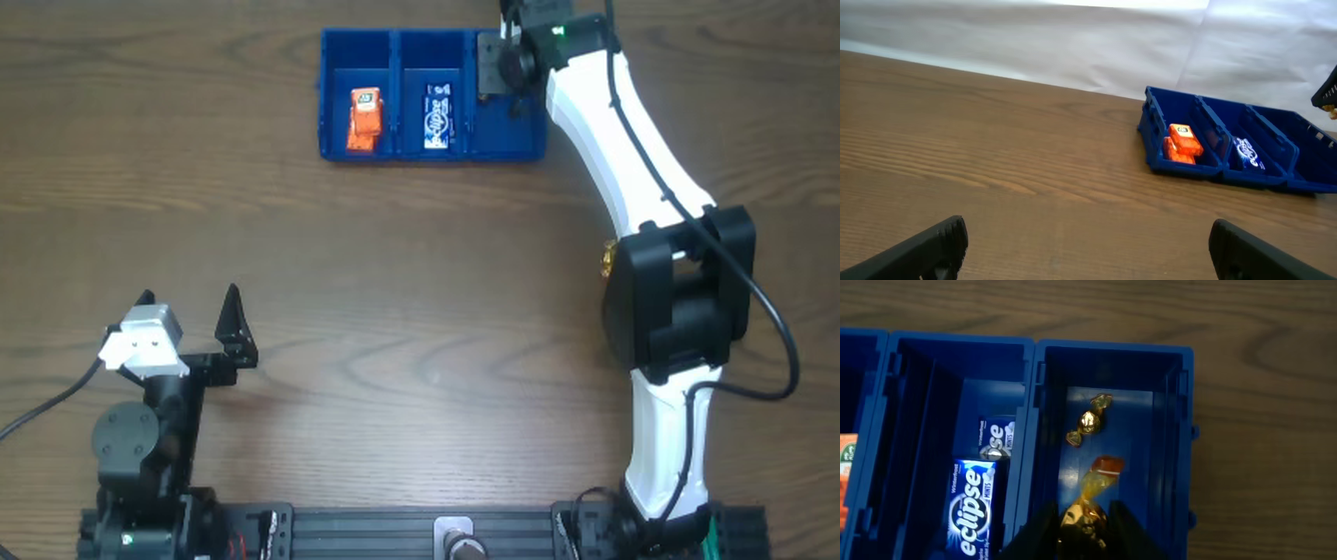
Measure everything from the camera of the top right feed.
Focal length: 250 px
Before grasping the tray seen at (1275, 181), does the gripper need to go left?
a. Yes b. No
b.
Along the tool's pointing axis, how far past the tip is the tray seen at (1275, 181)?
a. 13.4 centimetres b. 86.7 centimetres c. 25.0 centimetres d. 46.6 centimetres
c.
